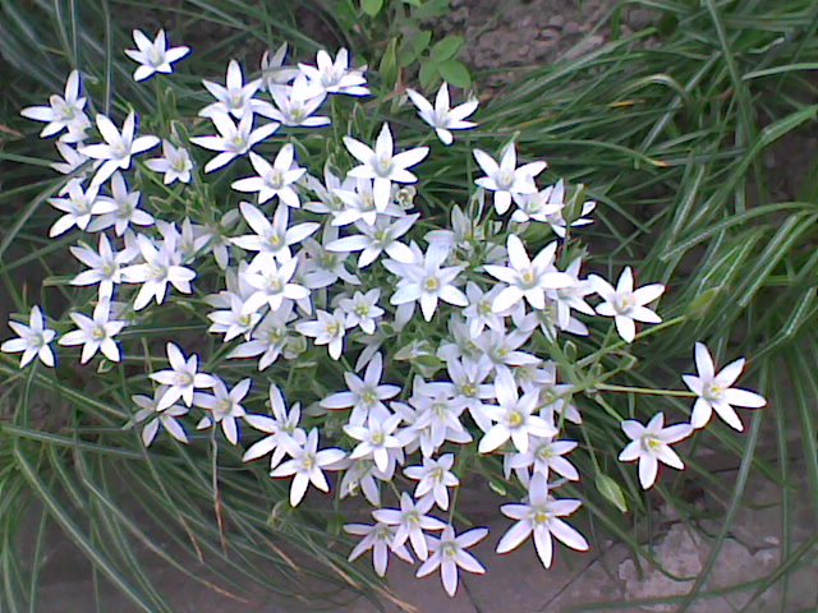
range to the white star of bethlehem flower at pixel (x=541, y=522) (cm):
54.0
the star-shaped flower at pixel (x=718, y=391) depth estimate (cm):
51.4
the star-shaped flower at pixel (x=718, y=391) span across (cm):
3.7
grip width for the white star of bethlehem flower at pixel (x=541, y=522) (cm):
3.8
